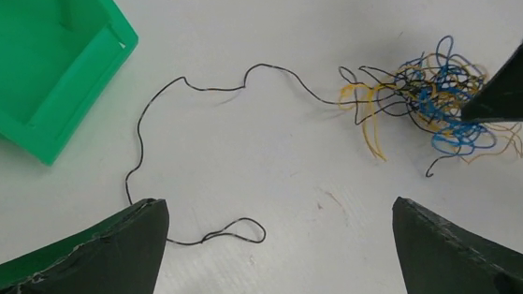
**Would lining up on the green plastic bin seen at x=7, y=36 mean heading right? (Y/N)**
N

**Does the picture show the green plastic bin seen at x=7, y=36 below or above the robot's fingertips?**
above

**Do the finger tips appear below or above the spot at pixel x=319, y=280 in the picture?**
above

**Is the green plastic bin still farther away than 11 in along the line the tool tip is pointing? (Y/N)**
N

